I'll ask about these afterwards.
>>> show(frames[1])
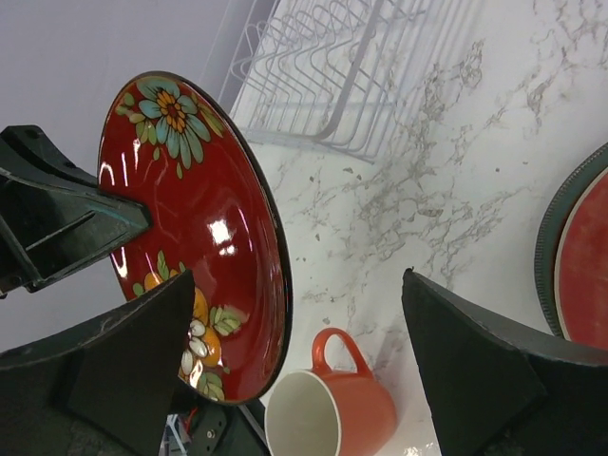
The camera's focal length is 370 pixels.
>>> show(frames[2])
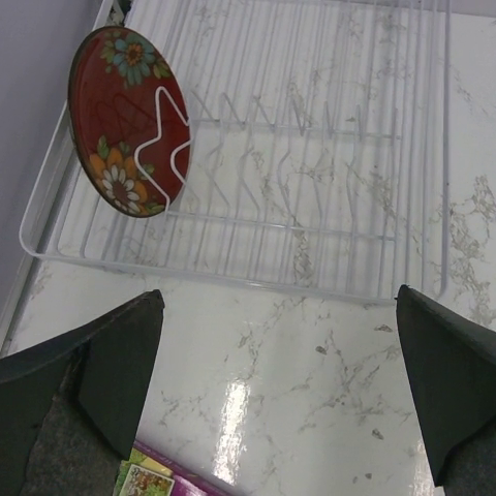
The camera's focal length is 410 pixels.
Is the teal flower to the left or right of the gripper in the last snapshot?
left

